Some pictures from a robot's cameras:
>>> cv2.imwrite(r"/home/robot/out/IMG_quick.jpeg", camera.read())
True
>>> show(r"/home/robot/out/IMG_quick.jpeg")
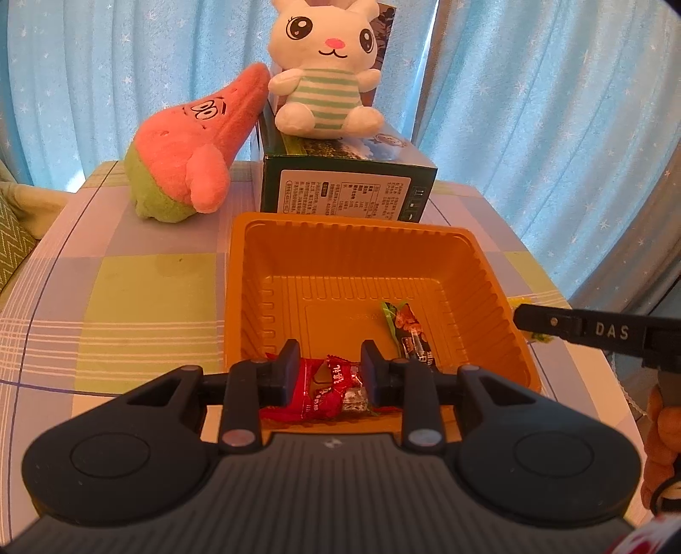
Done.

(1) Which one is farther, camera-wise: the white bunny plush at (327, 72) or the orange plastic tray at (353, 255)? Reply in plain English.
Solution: The orange plastic tray, by depth.
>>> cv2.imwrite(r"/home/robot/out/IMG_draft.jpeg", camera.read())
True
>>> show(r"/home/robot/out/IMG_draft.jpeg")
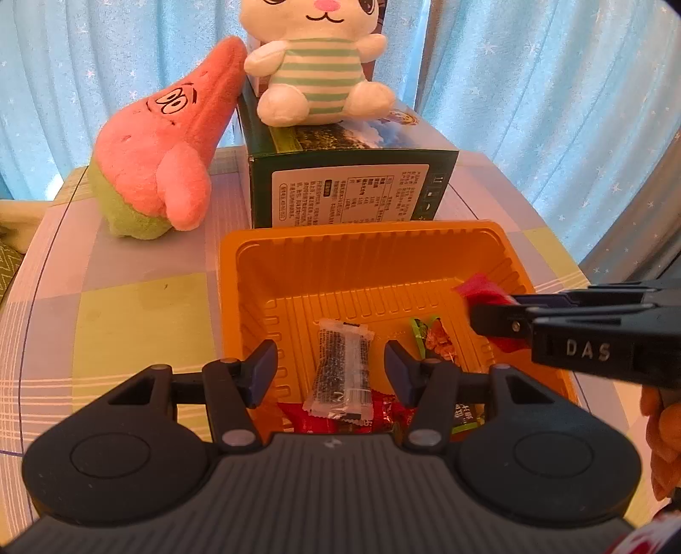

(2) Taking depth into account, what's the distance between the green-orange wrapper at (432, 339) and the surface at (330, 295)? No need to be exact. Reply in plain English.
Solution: They're about 10 cm apart.
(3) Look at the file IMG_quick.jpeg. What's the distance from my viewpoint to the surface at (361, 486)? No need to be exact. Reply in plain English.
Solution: Roughly 5 cm from the viewpoint.
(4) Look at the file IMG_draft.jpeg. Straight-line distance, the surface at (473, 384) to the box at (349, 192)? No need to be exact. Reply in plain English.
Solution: They're about 22 cm apart.
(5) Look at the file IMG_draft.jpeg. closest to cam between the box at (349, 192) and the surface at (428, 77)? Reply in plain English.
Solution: Closer: the box at (349, 192)
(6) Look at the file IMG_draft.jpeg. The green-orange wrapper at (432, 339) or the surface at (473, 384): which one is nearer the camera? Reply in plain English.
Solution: The surface at (473, 384), it seems.
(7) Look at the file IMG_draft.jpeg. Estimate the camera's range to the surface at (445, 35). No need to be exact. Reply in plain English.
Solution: I'd say 40 cm.
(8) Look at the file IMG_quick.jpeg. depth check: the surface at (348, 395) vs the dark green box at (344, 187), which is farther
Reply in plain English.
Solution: Looks like the dark green box at (344, 187).
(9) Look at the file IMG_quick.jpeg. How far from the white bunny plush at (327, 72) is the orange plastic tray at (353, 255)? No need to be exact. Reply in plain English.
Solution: Just about 20 cm.
